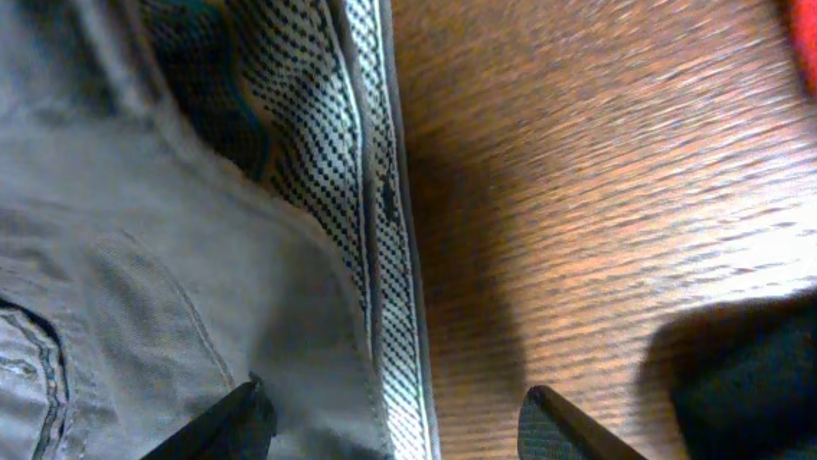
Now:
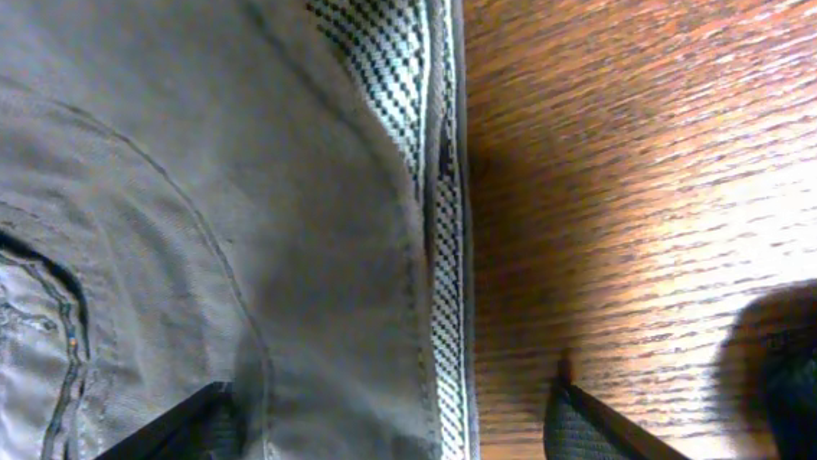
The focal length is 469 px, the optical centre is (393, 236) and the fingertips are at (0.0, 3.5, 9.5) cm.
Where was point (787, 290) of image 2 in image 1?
[688, 316]
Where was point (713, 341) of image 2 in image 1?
[632, 362]
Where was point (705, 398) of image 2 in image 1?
[629, 414]
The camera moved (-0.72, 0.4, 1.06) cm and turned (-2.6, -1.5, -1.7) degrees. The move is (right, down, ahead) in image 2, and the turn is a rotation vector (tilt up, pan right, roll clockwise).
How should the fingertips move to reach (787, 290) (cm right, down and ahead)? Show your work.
In image 1: (688, 316)
Lens distortion: small
With the camera's turn undone = (688, 316) rotated by (2.6, 1.5, 1.7) degrees = (701, 304)
Disparity in x = 701 - 787 = -86 px
Pixels from centre = 701 - 393 = 308 px
Depth = (focal length * move right - pixels from centre * move ahead) / disparity = (469 * (-0.72) - 308 * 1.06) / (-86) = (-337.68 - 326.48) / (-86) = -664.16 / (-86) = 7.7 cm
Right of the camera = (x - centre x) * depth / focal length = (787 - 393) * 7.7 / 469 = 6.5 cm
Down from the camera = (y - centre y) * depth / focal length = (290 - 236) * 7.7 / 469 = 0.9 cm
Offset = (right, down, depth) - fingertips = (6.5, 0.9, 7.7) - (0.0, 3.5, 9.5) = (6.5, -2.6, -1.8) cm
If I closed now, would that point be between the fingertips? no
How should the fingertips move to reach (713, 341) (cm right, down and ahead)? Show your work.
In image 1: (632, 362)
Lens distortion: small
With the camera's turn undone = (632, 362) rotated by (2.6, 1.5, 1.7) degrees = (641, 348)
Disparity in x = 641 - 713 = -72 px
Pixels from centre = 641 - 393 = 248 px
Depth = (focal length * move right - pixels from centre * move ahead) / disparity = (469 * (-0.72) - 248 * 1.06) / (-72) = (-337.68 - 262.88) / (-72) = -600.56 / (-72) = 8.3 cm
Right of the camera = (x - centre x) * depth / focal length = (713 - 393) * 8.3 / 469 = 5.7 cm
Down from the camera = (y - centre y) * depth / focal length = (341 - 236) * 8.3 / 469 = 1.9 cm
Offset = (right, down, depth) - fingertips = (5.7, 1.9, 8.3) - (0.0, 3.5, 9.5) = (5.7, -1.6, -1.2) cm
If I closed now, would that point be between the fingertips? no
